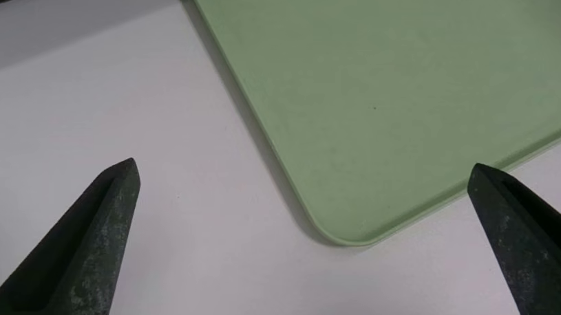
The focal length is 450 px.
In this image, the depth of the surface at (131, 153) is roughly 11.9in.
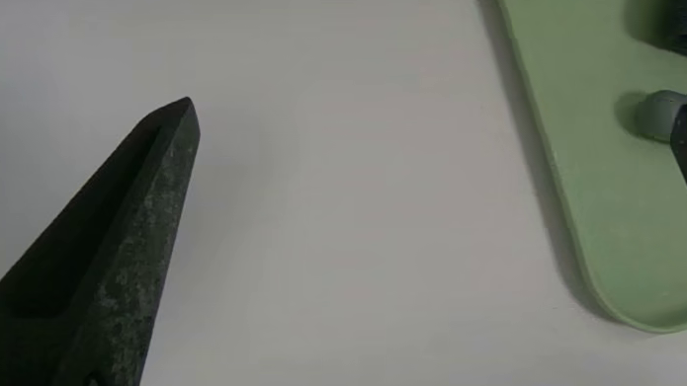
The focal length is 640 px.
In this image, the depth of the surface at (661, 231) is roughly 11.6in.
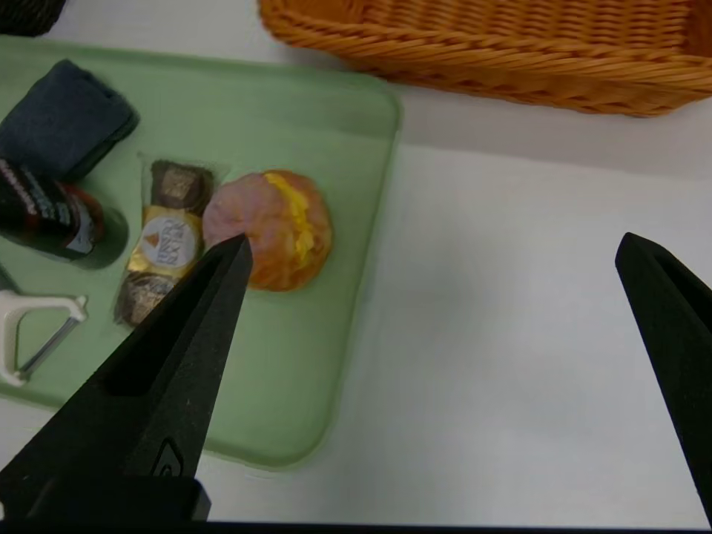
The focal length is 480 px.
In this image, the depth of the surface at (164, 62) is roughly 15.3in.
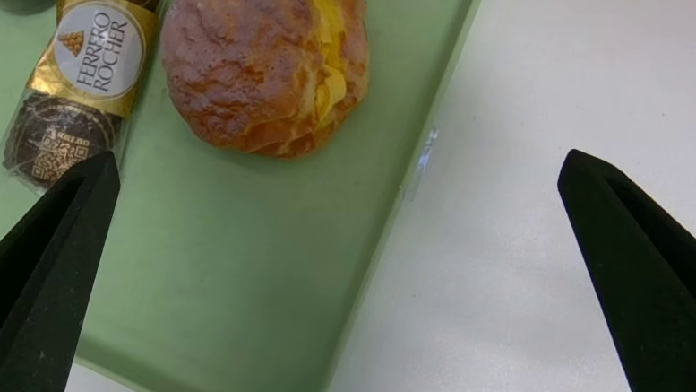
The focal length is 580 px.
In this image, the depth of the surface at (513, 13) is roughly 9.4in.
